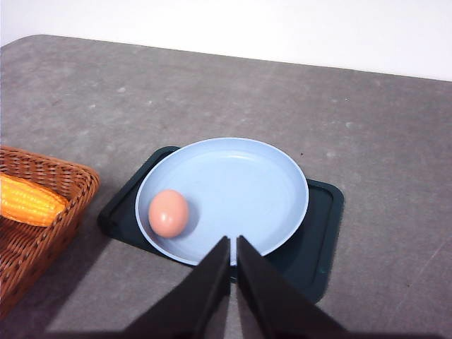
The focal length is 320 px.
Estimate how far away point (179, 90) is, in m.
0.61
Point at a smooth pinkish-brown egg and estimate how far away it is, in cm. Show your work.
Position in the image: (169, 212)
Opposite edges: (168, 188), (168, 238)
Apparent span = 238 − 188 = 50 px
True span ≈ 5.4 cm
Distance = focal length × true span ÷ apparent span = 320 × 5.4 ÷ 50 = 34.6 cm
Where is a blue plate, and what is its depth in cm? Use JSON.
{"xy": [232, 185], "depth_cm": 40.5}
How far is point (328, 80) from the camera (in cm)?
61.9
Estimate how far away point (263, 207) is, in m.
0.38
